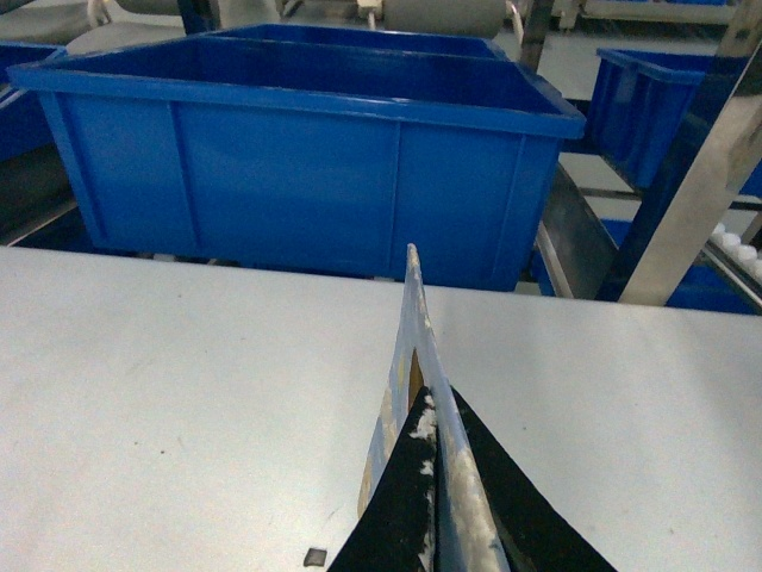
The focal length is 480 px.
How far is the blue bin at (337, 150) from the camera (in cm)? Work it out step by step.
True size ≈ 43.6 cm
Opposite edges: (48, 122), (554, 171)
Apparent size = √((554 − 48)² + (171 − 122)²) = 508 px
Distance from the camera = focal length × true size / apparent size = 480 × 43.6 / 508 = 41.2 cm
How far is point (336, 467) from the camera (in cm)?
27.9
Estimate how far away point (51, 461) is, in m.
0.273
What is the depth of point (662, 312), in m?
0.376
